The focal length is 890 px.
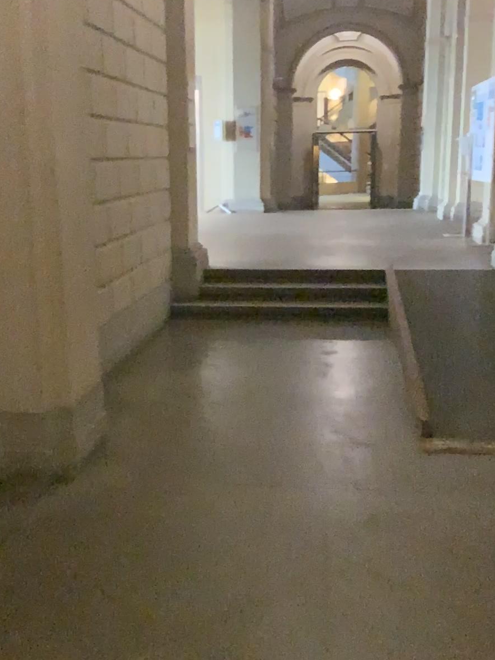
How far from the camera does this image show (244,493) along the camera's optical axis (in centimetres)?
405

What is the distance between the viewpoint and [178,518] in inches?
148

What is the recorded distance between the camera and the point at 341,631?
283 centimetres

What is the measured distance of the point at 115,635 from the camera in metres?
2.79

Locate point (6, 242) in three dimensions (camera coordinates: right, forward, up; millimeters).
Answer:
(-1078, 3983, 392)

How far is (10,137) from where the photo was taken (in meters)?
3.92

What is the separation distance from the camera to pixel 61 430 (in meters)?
4.19

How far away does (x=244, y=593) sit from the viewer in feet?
10.1

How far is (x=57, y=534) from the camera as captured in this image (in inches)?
140

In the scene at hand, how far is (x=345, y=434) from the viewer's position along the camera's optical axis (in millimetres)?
4857
